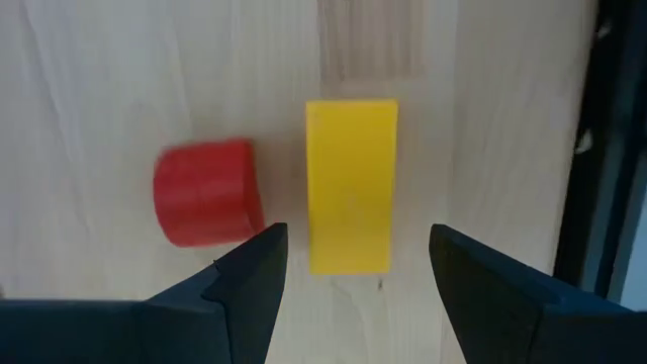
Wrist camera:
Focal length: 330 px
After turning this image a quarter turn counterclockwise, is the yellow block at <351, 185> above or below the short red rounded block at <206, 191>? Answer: above
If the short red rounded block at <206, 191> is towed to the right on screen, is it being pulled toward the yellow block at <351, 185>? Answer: yes
